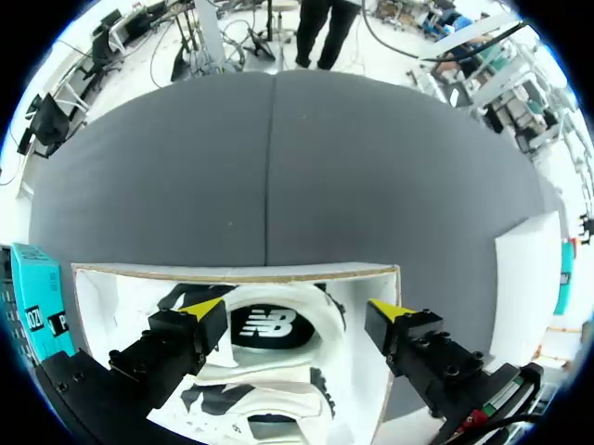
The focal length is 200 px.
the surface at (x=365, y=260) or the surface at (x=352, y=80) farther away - the surface at (x=352, y=80)
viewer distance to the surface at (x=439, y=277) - 24.6 centimeters
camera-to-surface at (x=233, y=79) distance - 27.4 centimeters
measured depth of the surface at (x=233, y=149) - 25.2 centimeters
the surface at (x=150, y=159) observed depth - 24.2 centimeters
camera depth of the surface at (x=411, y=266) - 24.5 centimeters
